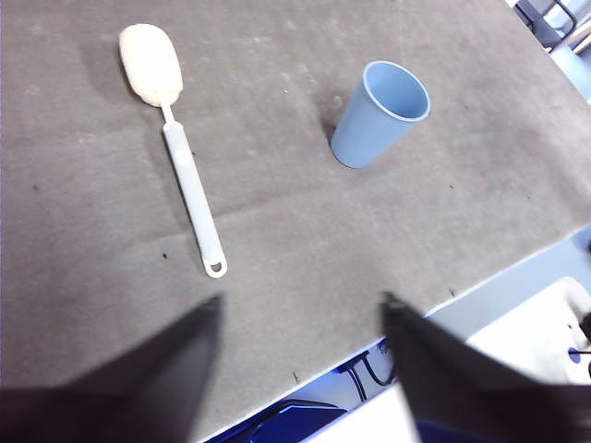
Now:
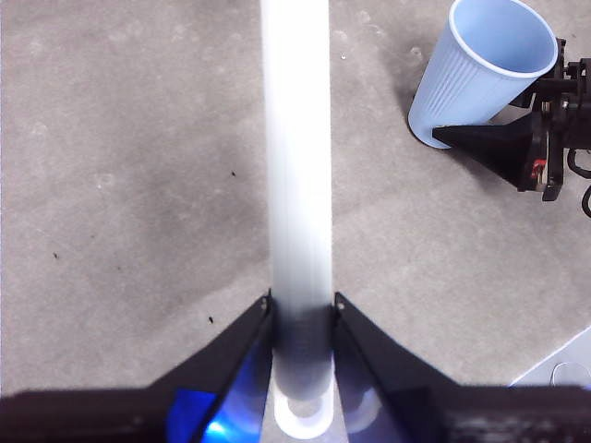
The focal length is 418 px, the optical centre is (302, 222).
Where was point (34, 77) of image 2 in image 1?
[33, 52]
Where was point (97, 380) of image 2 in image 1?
[61, 288]
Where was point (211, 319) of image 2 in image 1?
[164, 255]
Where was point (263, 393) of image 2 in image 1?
on the gripper
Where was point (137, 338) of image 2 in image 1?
[100, 260]
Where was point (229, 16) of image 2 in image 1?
[201, 44]
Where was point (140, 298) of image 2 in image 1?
[106, 230]
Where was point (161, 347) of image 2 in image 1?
[120, 270]
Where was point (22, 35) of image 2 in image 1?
[27, 19]
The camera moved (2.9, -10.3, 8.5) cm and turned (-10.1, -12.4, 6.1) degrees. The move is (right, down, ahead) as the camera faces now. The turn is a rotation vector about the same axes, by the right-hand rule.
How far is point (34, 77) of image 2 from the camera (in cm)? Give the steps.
Same point in image 1: (33, 52)
Lens distortion: small
Without the rotation = (33, 52) rotated by (10.1, 12.4, -6.1) degrees = (112, 10)
Shift in x = 112 - 34 = 78 px
Pixels from centre = 112 - 302 = -190 px
Depth = (focal length · move right - pixels from centre · move ahead) / shift = (418 · 2.9 - (-190) · 8.5) / 78 = (1212.2 - (-1615)) / 78 = 2827.2 / 78 = 36.2 cm
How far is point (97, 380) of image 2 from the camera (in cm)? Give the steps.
Same point in image 1: (61, 288)
Lens distortion: small
Without the rotation = (61, 288) rotated by (10.1, 12.4, -6.1) degrees = (176, 229)
Shift in y = 229 - 380 = -151 px
Pixels from centre = 229 - 222 = 7 px
Depth = (focal length · move down - pixels from centre · move ahead) / shift = (418 · (-10.3) - 7 · 8.5) / (-151) = (-4305.4 - 59.5) / (-151) = -4364.9 / (-151) = 28.9 cm
